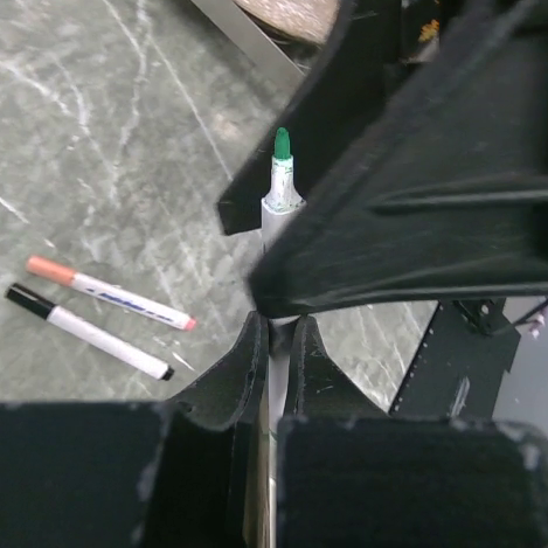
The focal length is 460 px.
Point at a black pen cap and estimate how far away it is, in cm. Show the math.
Location: (21, 296)
Endpoints: (8, 288), (51, 312)
Size in the image = sqrt((51 - 8)^2 + (312 - 288)^2) = 49 px
True size: about 3.1 cm
Distance from the camera = focal length * true size / size in the image = 460 * 3.1 / 49 = 29.1 cm
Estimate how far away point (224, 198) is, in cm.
16.1
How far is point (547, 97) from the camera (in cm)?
10.0
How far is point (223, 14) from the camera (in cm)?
42.5
